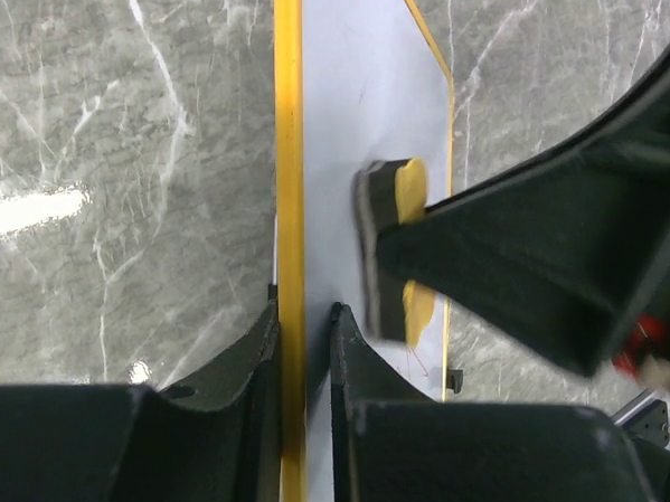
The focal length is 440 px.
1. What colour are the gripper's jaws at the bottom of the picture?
The gripper's jaws are black.
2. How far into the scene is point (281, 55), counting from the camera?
About 120 mm.
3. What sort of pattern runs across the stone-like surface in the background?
Pale, marble-like veins
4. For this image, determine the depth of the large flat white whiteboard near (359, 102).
Roughly 164 mm.
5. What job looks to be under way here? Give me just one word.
Erasing
